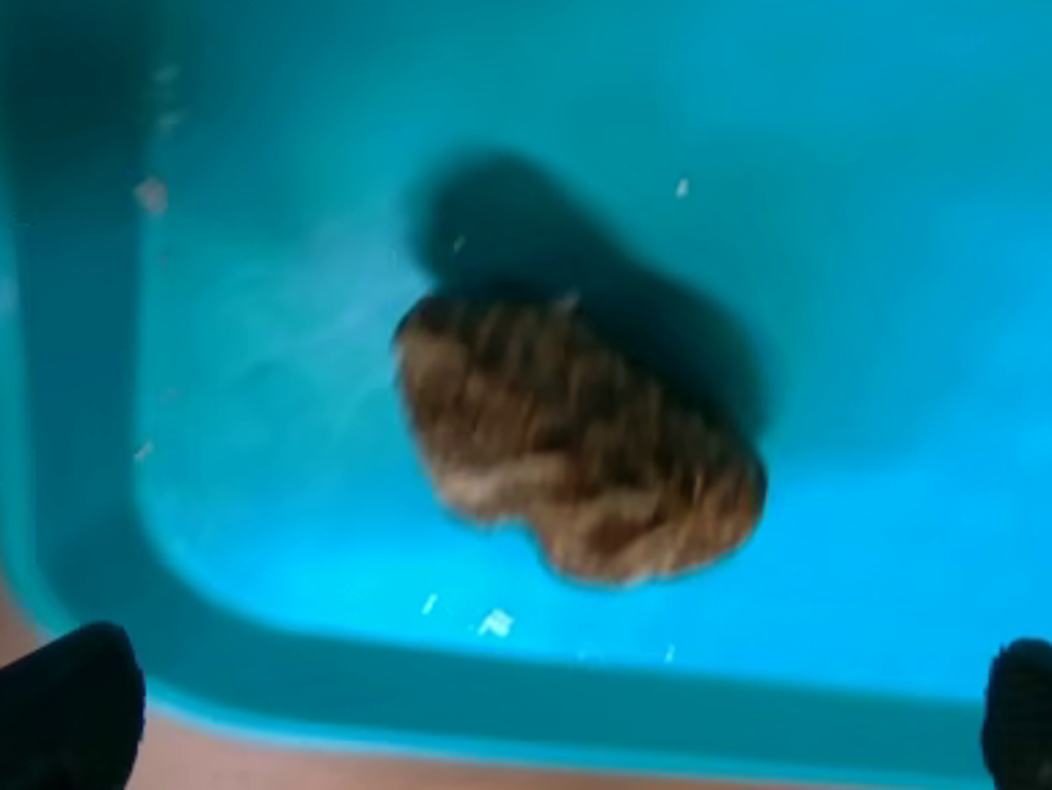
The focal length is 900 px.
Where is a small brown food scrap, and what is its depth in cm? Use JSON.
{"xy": [568, 450], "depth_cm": 11.0}
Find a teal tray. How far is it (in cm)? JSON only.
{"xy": [965, 130], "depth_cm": 11.9}
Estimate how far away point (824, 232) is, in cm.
12.7
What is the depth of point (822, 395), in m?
0.146
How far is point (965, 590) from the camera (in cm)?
18.0
